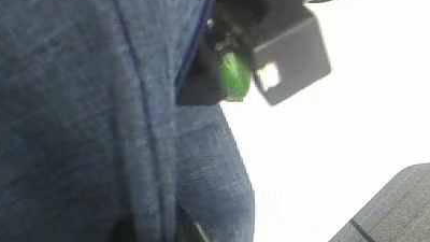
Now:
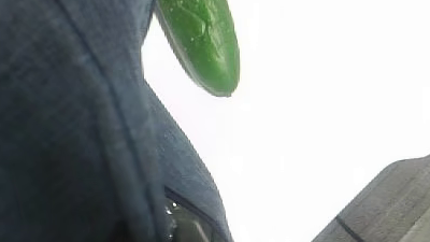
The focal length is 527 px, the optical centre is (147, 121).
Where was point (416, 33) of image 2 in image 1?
[427, 39]
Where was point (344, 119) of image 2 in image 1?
[356, 123]
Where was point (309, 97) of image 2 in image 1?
[319, 101]
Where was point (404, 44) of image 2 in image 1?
[415, 49]
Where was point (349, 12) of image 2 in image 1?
[359, 18]
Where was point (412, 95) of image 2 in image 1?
[424, 99]
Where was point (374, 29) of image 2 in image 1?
[384, 35]
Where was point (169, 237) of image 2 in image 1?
on the gripper
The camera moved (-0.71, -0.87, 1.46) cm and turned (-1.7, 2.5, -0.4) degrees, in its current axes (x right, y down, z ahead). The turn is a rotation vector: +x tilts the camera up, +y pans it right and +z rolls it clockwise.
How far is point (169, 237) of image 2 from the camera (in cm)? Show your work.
In image 1: it moves with the camera, so can't triangulate
Depth by eye: about 10.7 cm
